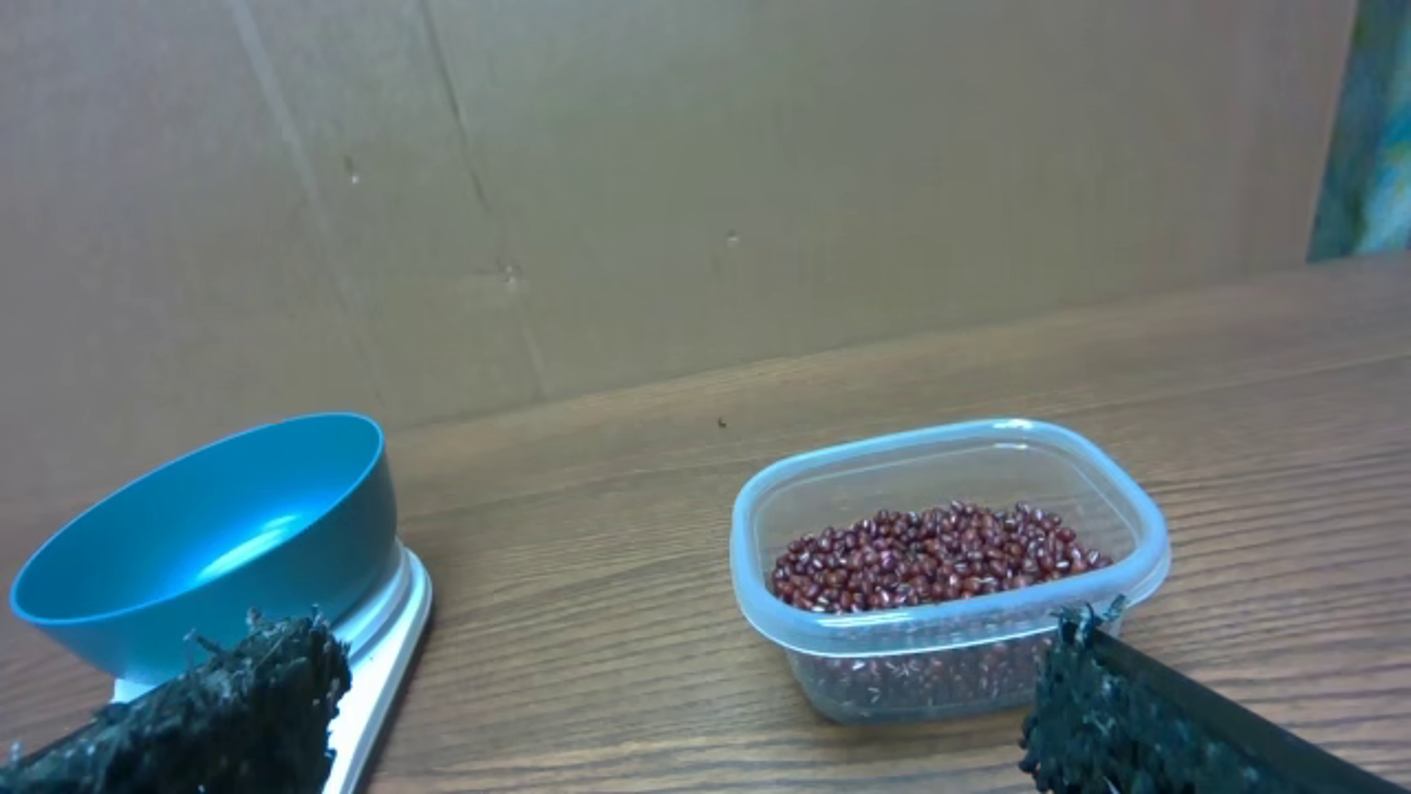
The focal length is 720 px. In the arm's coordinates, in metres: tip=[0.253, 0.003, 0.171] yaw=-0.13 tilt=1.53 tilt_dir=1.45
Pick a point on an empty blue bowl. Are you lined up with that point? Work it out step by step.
Empty blue bowl: pixel (210, 541)
Where the gripper would land if it went straight down: below the picture
Gap right in the picture ~ -0.316 m
Gap up in the picture ~ 0.256 m
Picture right, in the arm's axes = (cos(yaw), sin(yaw)) = (cos(-0.13), sin(-0.13)) = (0.992, -0.130)
Picture up, in the arm's axes = (-sin(yaw), cos(yaw)) = (0.130, 0.992)
Move = gap right * picture right + gap up * picture up = -0.316 * (0.992, -0.130) + 0.256 * (0.130, 0.992) = (-0.280, 0.295) m
New position = tip + move = (0.253, 0.003) + (-0.280, 0.295) = (-0.027, 0.298) m
Length of the move = sqrt((-0.280)**2 + 0.295**2) = 0.407 m
Lined up (within 0.02 m)? 0.407 >= 0.02, so no
